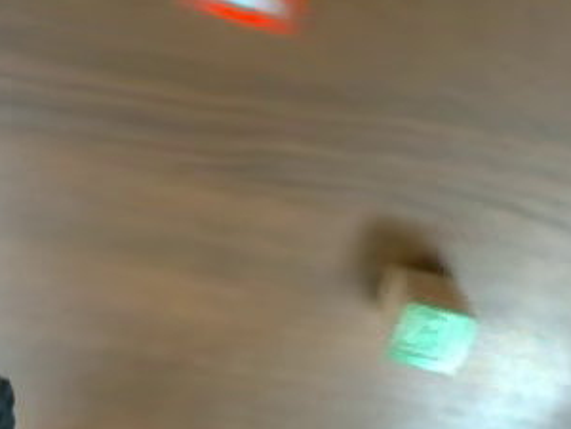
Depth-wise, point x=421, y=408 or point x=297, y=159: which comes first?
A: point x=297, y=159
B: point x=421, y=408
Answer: A
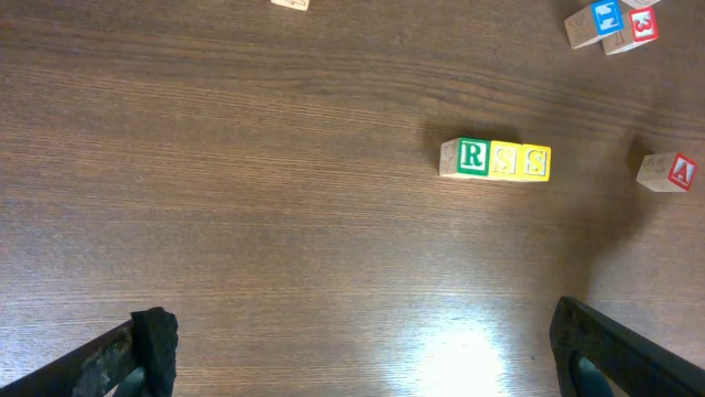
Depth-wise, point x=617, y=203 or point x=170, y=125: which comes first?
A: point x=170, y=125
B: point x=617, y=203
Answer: A
